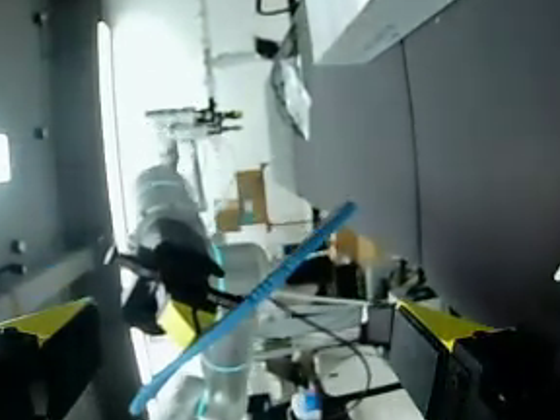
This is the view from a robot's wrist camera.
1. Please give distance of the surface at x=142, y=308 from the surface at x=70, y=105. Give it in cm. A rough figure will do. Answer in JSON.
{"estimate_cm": 468}
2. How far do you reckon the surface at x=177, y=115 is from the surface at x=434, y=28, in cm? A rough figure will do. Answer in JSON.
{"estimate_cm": 135}
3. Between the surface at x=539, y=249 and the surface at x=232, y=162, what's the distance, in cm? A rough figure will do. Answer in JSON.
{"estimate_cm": 421}
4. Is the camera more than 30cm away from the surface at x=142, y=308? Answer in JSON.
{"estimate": true}
